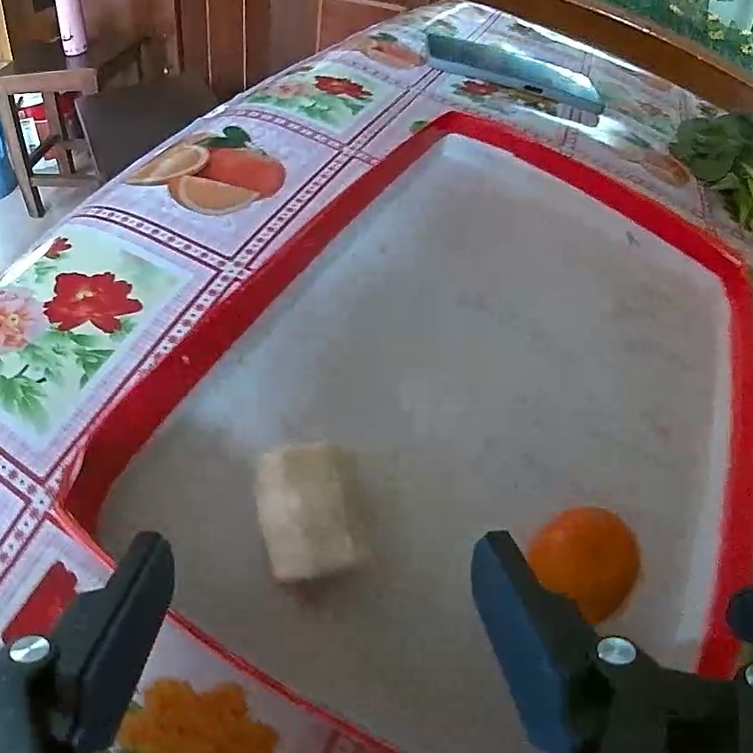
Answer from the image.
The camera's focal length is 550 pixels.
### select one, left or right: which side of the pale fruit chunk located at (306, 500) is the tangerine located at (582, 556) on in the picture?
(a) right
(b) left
a

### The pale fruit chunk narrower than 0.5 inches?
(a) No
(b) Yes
a

